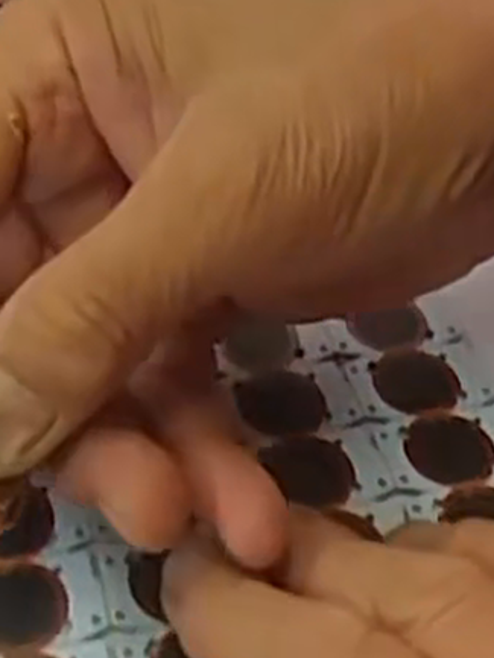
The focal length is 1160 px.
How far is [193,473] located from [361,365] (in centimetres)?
7.2

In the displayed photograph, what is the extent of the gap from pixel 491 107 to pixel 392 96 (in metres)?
0.020

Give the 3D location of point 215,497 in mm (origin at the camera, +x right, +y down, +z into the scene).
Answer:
(-5, 27, 193)

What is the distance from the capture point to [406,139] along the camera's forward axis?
185 millimetres

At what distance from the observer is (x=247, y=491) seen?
0.195 metres

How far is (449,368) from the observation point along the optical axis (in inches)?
10.22

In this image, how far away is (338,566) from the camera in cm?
19.2

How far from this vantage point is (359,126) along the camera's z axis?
0.180m

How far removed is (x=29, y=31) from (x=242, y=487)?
8.4 centimetres

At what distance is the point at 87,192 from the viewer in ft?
0.683

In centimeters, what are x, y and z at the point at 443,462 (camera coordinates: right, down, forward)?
(3.9, 2.6, 24.3)

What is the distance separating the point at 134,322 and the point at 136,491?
2.7cm

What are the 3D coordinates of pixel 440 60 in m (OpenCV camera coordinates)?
(0.031, -0.044, 0.188)

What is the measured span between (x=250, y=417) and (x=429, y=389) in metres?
0.040

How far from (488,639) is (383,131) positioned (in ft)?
0.245

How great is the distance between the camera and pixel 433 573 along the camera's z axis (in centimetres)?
17.8

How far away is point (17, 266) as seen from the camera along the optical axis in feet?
0.700

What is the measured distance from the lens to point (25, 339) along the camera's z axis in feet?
0.601
